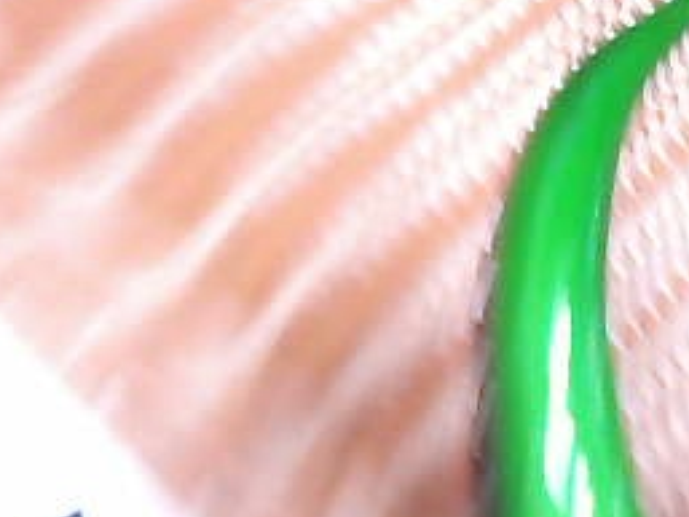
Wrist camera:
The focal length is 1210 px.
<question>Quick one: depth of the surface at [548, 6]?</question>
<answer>Its depth is about 11.1 inches.</answer>
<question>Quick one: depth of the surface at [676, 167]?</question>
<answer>Its depth is about 11.1 inches.</answer>
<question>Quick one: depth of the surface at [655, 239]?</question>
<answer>Its depth is about 11.0 inches.</answer>
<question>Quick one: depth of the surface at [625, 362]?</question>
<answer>Its depth is about 10.7 inches.</answer>
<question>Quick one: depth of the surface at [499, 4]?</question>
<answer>Its depth is about 11.0 inches.</answer>
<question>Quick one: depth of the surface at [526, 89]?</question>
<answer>Its depth is about 10.9 inches.</answer>
